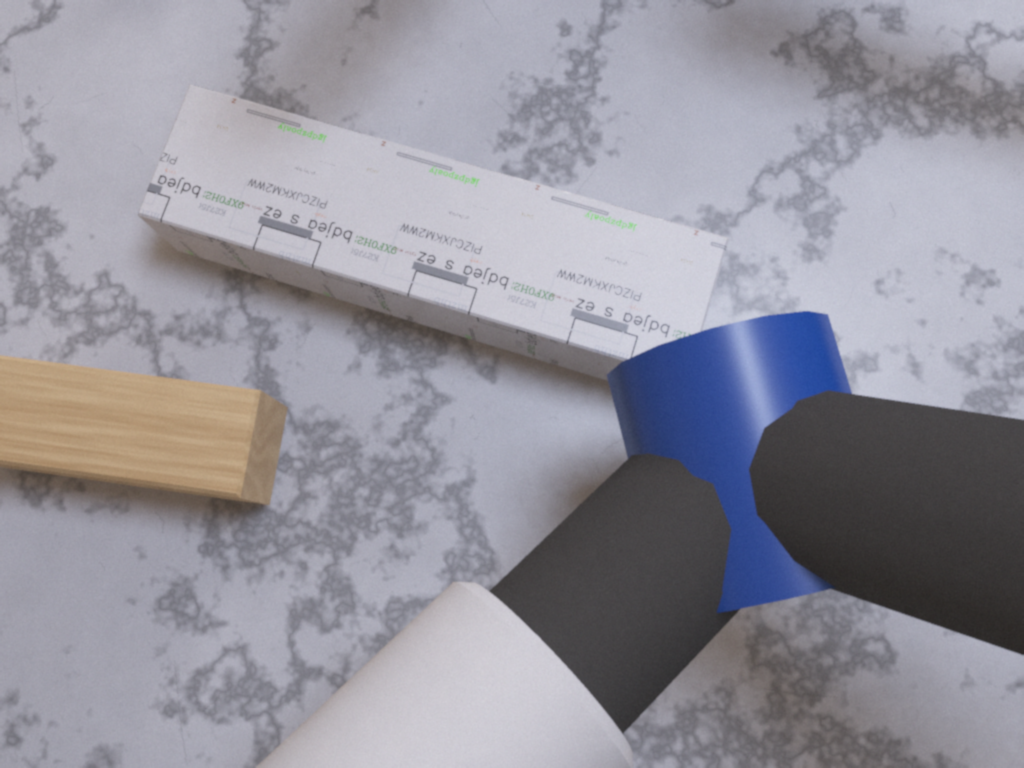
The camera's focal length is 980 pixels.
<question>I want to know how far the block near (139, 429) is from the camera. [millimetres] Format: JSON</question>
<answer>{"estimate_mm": 306}</answer>
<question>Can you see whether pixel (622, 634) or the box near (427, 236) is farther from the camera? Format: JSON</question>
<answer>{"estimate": "box near (427, 236)"}</answer>
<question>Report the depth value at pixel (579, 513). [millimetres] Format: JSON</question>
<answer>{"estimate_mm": 231}</answer>
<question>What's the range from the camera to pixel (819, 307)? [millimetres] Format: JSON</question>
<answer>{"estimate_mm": 342}</answer>
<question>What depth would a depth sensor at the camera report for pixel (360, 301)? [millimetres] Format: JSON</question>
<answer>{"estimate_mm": 340}</answer>
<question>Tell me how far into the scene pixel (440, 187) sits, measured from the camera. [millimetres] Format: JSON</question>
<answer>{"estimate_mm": 315}</answer>
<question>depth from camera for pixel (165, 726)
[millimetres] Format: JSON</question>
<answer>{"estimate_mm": 323}</answer>
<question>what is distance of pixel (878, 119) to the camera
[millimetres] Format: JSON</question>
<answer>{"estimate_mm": 354}</answer>
